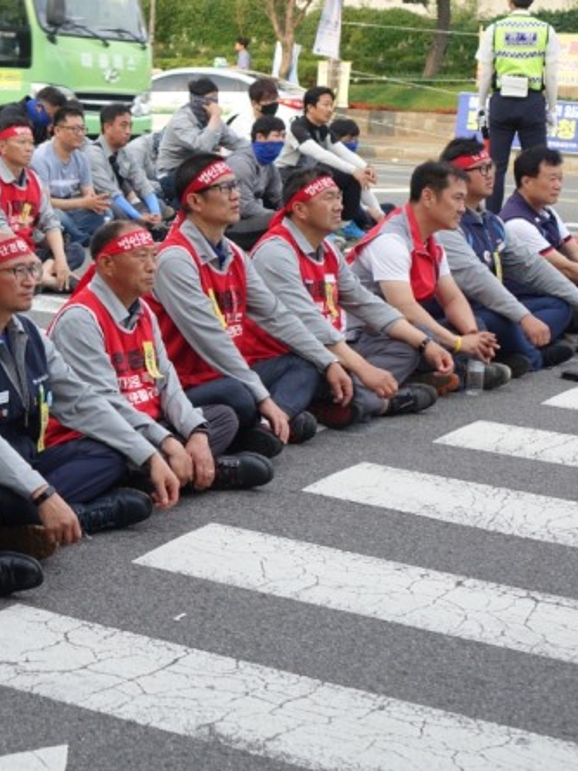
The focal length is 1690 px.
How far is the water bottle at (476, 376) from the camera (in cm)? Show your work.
Endpoints: (475, 359), (474, 395)
Actual size ≈ 21.2 cm
Size in pixels = √((475 − 474)² + (395 − 359)²) = 36 px
Depth = focal length × actual size ÷ size in pixels = 1690 × 21.2 ÷ 36 = 995.2 cm
